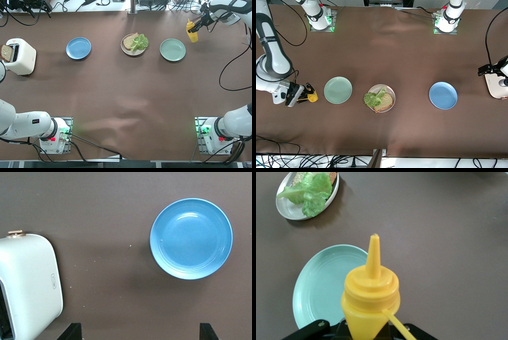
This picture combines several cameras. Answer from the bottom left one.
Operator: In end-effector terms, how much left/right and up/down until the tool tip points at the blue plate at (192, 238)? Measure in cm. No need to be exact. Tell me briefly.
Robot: Jog 10 cm to the right and 6 cm up.
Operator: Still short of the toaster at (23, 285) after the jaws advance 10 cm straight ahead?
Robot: yes
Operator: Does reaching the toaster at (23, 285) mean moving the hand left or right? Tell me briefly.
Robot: Confirmed: left.
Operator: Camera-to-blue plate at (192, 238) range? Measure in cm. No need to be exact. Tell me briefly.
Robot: Maybe 50 cm.
